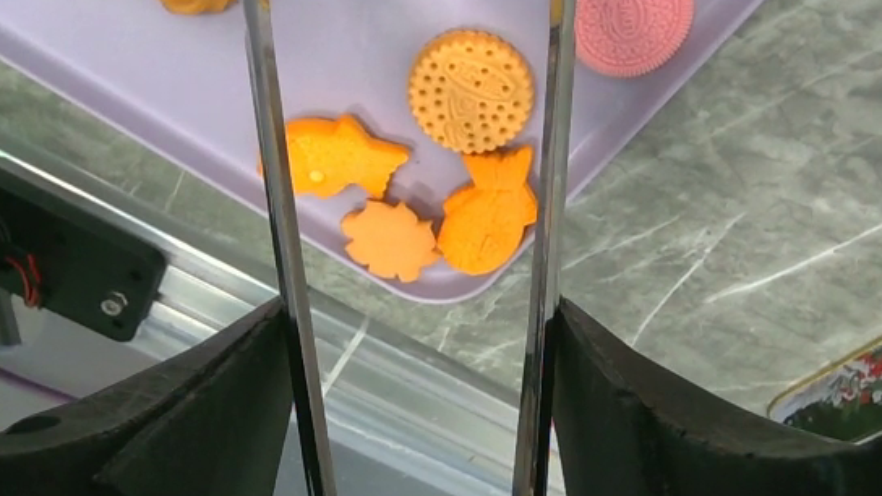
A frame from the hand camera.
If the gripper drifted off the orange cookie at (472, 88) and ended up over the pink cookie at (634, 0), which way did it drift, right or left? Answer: right
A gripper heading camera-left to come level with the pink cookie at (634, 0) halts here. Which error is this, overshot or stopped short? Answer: overshot
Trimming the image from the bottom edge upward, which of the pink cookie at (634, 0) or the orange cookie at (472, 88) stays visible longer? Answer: the pink cookie
